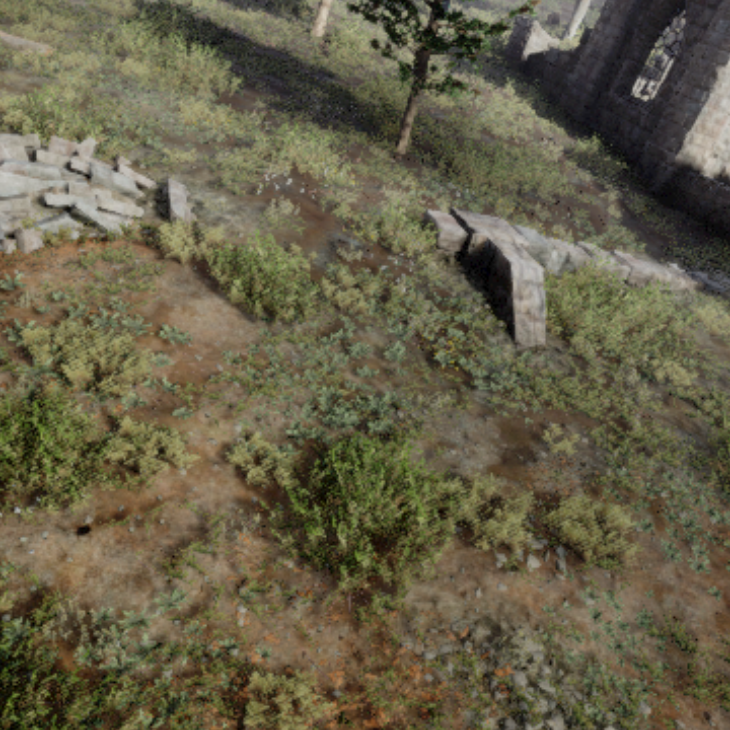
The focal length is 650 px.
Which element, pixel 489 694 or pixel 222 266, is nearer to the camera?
pixel 489 694

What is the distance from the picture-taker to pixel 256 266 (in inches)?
372

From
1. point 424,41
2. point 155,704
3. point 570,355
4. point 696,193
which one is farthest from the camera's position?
point 696,193

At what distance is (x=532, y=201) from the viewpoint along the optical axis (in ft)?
54.3

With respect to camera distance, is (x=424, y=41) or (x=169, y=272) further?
(x=424, y=41)

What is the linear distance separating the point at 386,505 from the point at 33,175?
7523 mm

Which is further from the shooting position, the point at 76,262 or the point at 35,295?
the point at 76,262

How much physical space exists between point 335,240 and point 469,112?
35.7 feet

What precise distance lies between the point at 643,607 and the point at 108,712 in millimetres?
5634

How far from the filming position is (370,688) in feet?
18.1

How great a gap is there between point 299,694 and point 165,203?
8.61 meters

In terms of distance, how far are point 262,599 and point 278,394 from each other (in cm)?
295

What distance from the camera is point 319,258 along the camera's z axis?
11192mm

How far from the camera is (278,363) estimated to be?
8.84 meters

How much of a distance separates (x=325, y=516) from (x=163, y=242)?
5182mm

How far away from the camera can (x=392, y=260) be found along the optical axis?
11872 mm

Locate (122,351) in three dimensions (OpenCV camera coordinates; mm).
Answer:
(-2871, -108, 7943)

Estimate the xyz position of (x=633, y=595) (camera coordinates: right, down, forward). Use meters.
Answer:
(3.11, 2.66, 7.08)

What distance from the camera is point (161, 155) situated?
12894mm

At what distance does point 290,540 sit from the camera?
6.53 m

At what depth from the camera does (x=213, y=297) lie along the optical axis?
956 cm

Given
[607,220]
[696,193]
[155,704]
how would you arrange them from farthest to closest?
[696,193]
[607,220]
[155,704]

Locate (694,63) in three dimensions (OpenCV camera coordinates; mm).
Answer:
(9501, -8468, 19870)
